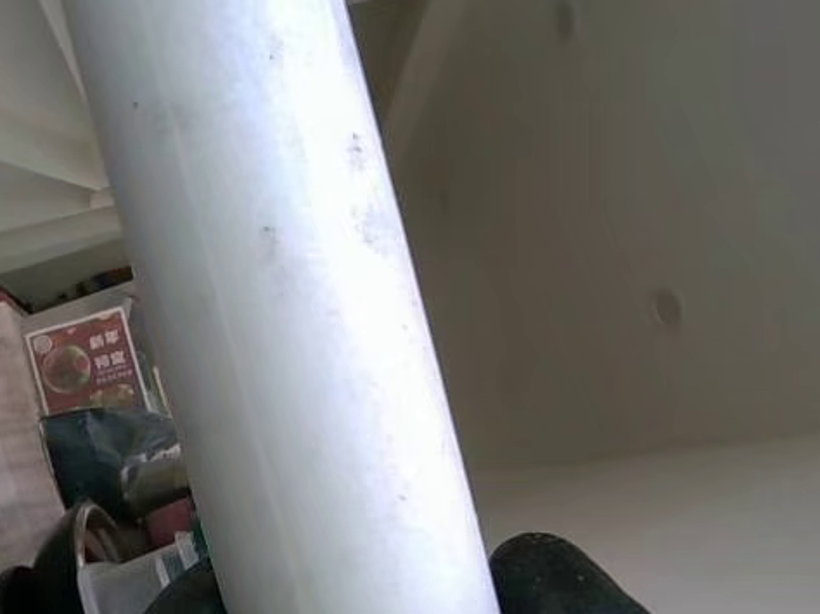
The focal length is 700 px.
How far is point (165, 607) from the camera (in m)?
0.07
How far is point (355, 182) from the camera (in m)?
0.07
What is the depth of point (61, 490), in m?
1.10
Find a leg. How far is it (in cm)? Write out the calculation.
Position in the image: (275, 339)
Edges: (181, 438), (439, 371)
Span in pixels = sqrt((439 - 181)^2 + (438 - 371)^2) = 267 px
True span ≈ 2.8 cm
Depth = focal length * true span / span in pixels = 700 * 2.8 / 267 = 7.3 cm
